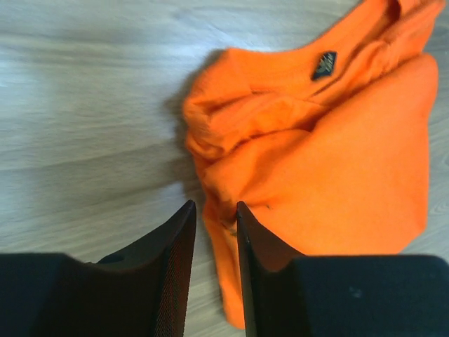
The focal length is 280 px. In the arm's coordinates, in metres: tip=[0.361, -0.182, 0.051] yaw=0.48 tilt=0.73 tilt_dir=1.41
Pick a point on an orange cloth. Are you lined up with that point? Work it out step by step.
Orange cloth: at (325, 156)
Where the gripper would land if lowered vertically: (203, 196)
Offset right in the picture ≈ 0.082 m
Offset up in the picture ≈ 0.018 m
Picture right, in the arm's axes = (cos(yaw), sin(yaw)) = (cos(0.48), sin(0.48)) = (0.887, 0.462)
Picture up, in the arm's axes = (-sin(yaw), cos(yaw)) = (-0.462, 0.887)
Move = offset right · picture right + offset up · picture up = 0.082 · (0.887, 0.462) + 0.018 · (-0.462, 0.887) = (0.064, 0.054) m
New position = tip + move = (0.361, -0.182) + (0.064, 0.054) = (0.425, -0.128) m
Distance to move = √(0.064² + 0.054²) = 0.084 m
Lined up (within 0.02 m)? 0.084 ≥ 0.02, so no
